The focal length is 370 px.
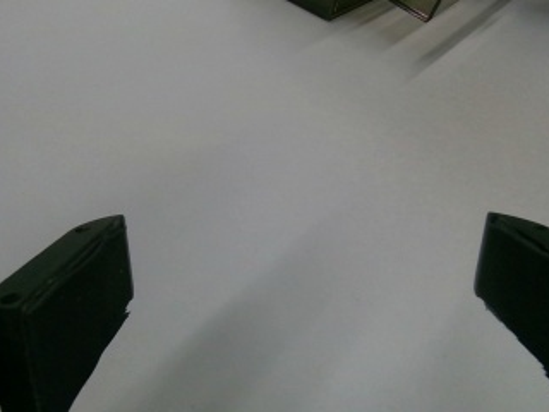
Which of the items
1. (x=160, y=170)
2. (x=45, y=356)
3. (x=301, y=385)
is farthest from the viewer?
(x=160, y=170)

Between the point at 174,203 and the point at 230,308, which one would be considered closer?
the point at 230,308

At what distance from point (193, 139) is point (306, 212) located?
0.077 m

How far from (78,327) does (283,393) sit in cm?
9.1

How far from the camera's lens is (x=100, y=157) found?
0.634ft

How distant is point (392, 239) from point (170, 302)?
107 millimetres

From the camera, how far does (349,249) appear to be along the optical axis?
17.5 centimetres

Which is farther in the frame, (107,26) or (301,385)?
(107,26)

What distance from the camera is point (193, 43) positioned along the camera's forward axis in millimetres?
269

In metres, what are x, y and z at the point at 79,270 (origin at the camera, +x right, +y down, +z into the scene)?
(-0.035, 0.012, 0.066)

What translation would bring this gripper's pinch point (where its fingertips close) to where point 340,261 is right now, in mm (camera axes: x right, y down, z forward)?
(24, 18, 57)

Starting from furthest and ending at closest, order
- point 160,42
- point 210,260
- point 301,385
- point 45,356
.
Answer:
point 160,42 → point 210,260 → point 301,385 → point 45,356

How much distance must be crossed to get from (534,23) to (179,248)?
0.392 meters

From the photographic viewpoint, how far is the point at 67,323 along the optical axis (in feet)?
0.208

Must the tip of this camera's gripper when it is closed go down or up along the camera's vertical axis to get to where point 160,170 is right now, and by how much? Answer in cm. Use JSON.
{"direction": "up", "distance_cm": 2.6}

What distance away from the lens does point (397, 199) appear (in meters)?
0.198

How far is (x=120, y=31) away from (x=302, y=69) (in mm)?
137

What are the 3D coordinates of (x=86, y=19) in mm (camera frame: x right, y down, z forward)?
(-142, -141, 275)

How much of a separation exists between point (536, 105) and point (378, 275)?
0.199 metres

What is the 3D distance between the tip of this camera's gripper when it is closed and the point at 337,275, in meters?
0.062

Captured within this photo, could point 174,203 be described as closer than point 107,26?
Yes

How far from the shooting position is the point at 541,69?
300 millimetres

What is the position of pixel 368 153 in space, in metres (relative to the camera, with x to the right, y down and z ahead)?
(0.054, -0.030, 0.218)

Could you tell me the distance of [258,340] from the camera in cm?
14.5

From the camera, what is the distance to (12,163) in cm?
18.4

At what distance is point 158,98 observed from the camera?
0.746 feet

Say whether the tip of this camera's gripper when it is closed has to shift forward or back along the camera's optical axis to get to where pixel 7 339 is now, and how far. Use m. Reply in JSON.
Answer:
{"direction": "back", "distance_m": 0.059}
